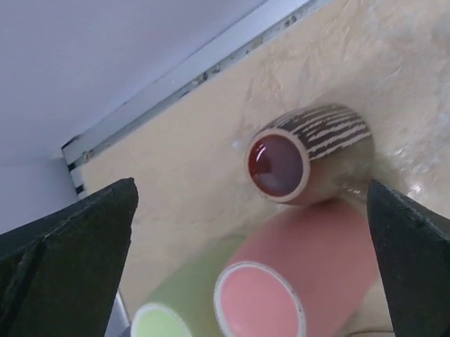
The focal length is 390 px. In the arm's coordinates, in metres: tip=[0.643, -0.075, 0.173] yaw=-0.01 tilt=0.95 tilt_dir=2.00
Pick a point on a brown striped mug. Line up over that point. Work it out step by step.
Brown striped mug: at (310, 150)
Going straight down, the gripper lands at: (330, 165)
Error right in the picture ≈ -0.007 m
Error up in the picture ≈ 0.009 m
Picture right, in the arm's axes = (cos(yaw), sin(yaw)) = (cos(-0.01), sin(-0.01)) = (1.000, -0.010)
Picture up, in the arm's axes = (-sin(yaw), cos(yaw)) = (0.010, 1.000)
Move = error right * picture right + error up * picture up = -0.007 * (1.000, -0.010) + 0.009 * (0.010, 1.000) = (-0.007, 0.009) m
Goal = tip + move = (0.643, -0.075) + (-0.007, 0.009) = (0.636, -0.066) m
Length of the move = sqrt((-0.007)^2 + 0.009^2) = 0.011 m
Lined up before moving (within 0.02 m)? 0.011 < 0.02, so yes
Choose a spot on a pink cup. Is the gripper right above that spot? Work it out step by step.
Pink cup: at (299, 275)
Going straight down, the gripper lands at: (330, 165)
Error right in the picture ≈ -0.008 m
Error up in the picture ≈ -0.057 m
Picture right, in the arm's axes = (cos(yaw), sin(yaw)) = (cos(-0.01), sin(-0.01)) = (1.000, -0.010)
Picture up, in the arm's axes = (-sin(yaw), cos(yaw)) = (0.010, 1.000)
Move = error right * picture right + error up * picture up = -0.008 * (1.000, -0.010) + (-0.057) * (0.010, 1.000) = (-0.009, -0.057) m
Goal = tip + move = (0.643, -0.075) + (-0.009, -0.057) = (0.634, -0.132) m
Length of the move = sqrt((-0.009)^2 + (-0.057)^2) = 0.058 m
Lined up (within 0.02 m)? 0.058 >= 0.02, so no
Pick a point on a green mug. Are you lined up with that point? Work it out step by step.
Green mug: at (177, 314)
Going straight down, the gripper lands at: (330, 165)
Error right in the picture ≈ -0.087 m
Error up in the picture ≈ -0.095 m
Picture right, in the arm's axes = (cos(yaw), sin(yaw)) = (cos(-0.01), sin(-0.01)) = (1.000, -0.010)
Picture up, in the arm's axes = (-sin(yaw), cos(yaw)) = (0.010, 1.000)
Move = error right * picture right + error up * picture up = -0.087 * (1.000, -0.010) + (-0.095) * (0.010, 1.000) = (-0.088, -0.094) m
Goal = tip + move = (0.643, -0.075) + (-0.088, -0.094) = (0.555, -0.169) m
Length of the move = sqrt((-0.088)^2 + (-0.094)^2) = 0.129 m
Lined up (within 0.02 m)? 0.129 >= 0.02, so no
